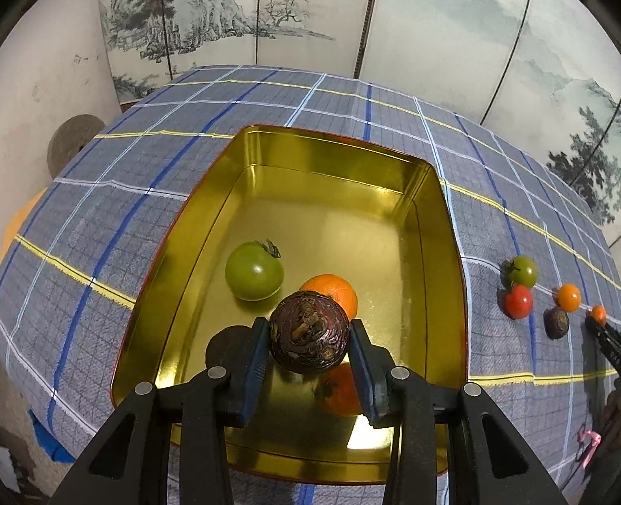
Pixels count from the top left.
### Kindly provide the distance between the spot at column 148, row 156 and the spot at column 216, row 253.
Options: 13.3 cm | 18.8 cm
18.8 cm

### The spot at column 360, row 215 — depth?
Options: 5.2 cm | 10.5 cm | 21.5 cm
21.5 cm

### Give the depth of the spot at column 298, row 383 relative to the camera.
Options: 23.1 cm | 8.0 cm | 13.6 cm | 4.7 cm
13.6 cm

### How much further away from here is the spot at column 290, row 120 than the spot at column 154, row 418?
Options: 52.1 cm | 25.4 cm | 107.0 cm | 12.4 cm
25.4 cm

